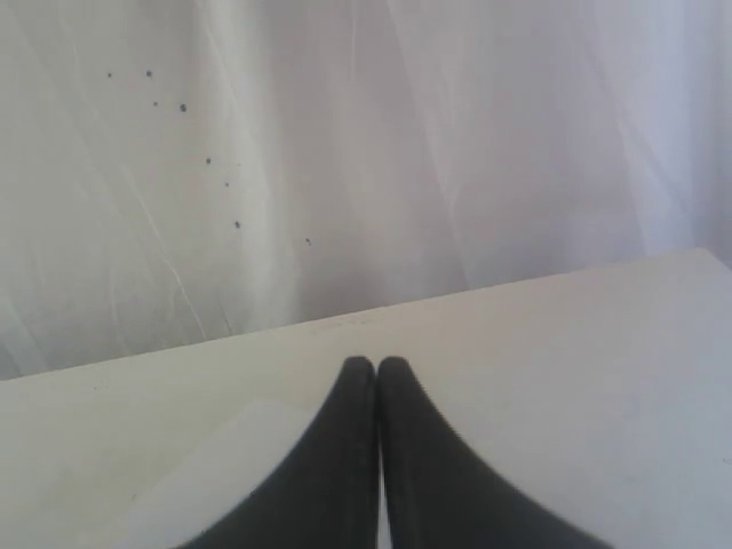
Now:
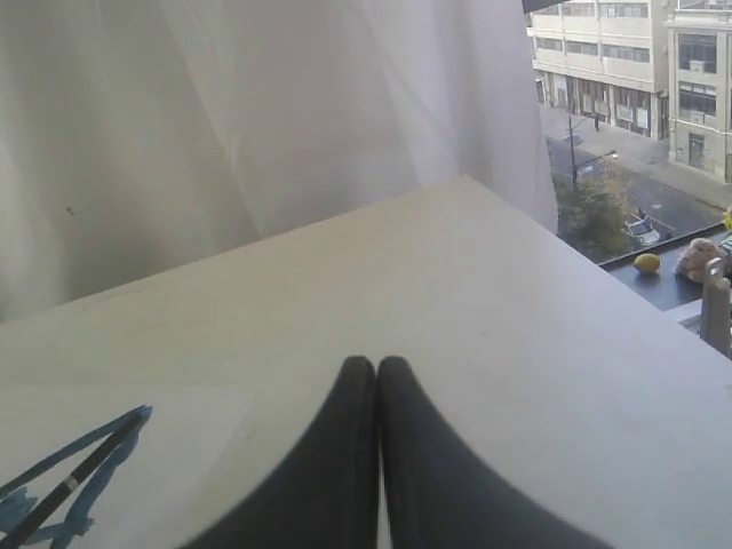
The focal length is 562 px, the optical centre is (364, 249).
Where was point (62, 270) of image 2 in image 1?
[295, 295]
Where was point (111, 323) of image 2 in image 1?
[337, 356]
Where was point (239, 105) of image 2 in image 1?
[465, 164]
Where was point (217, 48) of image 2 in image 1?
[452, 112]
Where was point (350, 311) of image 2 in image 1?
[567, 394]
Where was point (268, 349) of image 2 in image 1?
[482, 418]
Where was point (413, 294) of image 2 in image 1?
[638, 388]
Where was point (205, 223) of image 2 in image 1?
[419, 268]
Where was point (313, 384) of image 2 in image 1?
[530, 470]
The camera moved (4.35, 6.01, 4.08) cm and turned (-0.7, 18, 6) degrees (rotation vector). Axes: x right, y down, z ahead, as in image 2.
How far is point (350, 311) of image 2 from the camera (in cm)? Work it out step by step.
Match in image 1: (567, 394)
Lens distortion: small
Corrected for the turn = (567, 394) rotated by (0.7, -18, -6) degrees = (395, 366)
Shift in y = 366 − 311 = 55 px
Pixels from centre = 366 − 249 = 117 px
Depth = (focal length × move down − pixels from centre × move ahead) ÷ shift = (562 × 6.01 − 117 × 4.08) ÷ 55 = (3377.62 − 477.36) ÷ 55 = 2900.26 ÷ 55 = 52.7 cm
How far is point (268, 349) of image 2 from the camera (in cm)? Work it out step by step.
Match in image 1: (482, 418)
Lens distortion: small
Corrected for the turn = (482, 418) rotated by (0.7, -18, -6) degrees = (320, 403)
Shift in y = 403 − 349 = 54 px
Pixels from centre = 403 − 249 = 154 px
Depth = (focal length × move down − pixels from centre × move ahead) ÷ shift = (562 × 6.01 − 154 × 4.08) ÷ 54 = (3377.62 − 628.32) ÷ 54 = 2749.3 ÷ 54 = 50.9 cm
